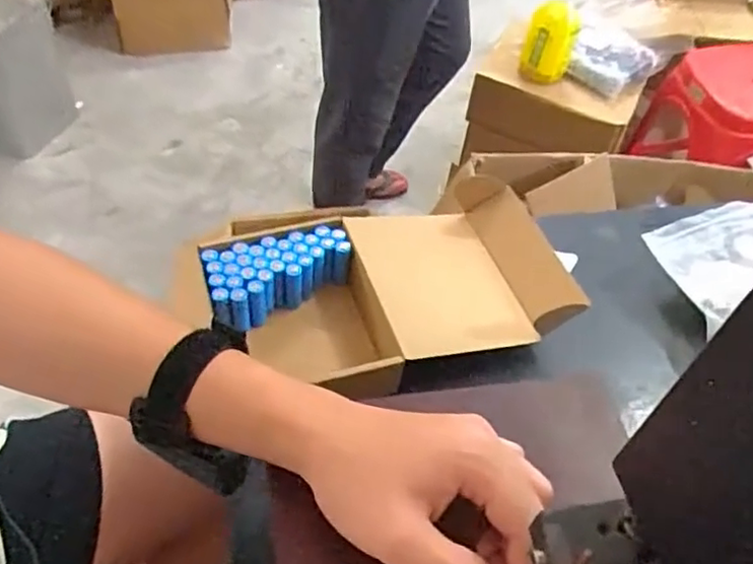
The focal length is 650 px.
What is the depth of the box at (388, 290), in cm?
58.3
